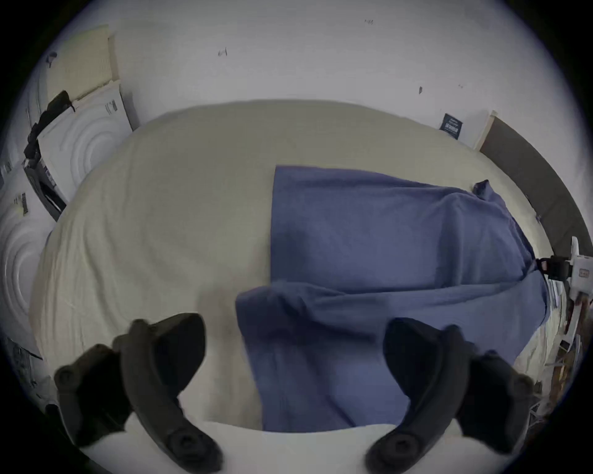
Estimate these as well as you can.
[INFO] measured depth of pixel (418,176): 26.5 cm
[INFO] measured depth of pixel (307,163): 25.4 cm
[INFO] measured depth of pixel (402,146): 34.5 cm
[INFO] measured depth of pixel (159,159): 28.3 cm
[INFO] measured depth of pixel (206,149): 28.7 cm
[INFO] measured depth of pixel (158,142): 34.9 cm
